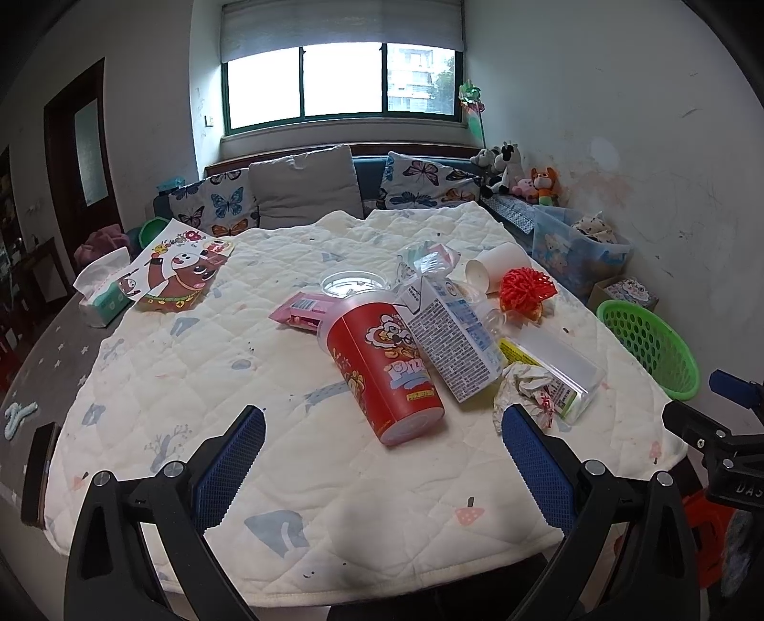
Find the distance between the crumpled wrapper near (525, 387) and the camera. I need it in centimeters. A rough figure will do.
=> The camera is 21 centimeters from the crumpled wrapper near (525, 387).
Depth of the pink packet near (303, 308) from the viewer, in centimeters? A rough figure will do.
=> I'd say 34 centimeters.
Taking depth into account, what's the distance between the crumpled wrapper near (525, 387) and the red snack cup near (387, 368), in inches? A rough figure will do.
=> Somewhere around 4 inches.
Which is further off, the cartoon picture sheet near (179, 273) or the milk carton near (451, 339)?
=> The cartoon picture sheet sits farther back.
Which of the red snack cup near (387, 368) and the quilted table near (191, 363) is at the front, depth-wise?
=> The nearer one is the red snack cup.
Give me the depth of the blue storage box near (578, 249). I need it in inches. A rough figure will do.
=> Approximately 36 inches.
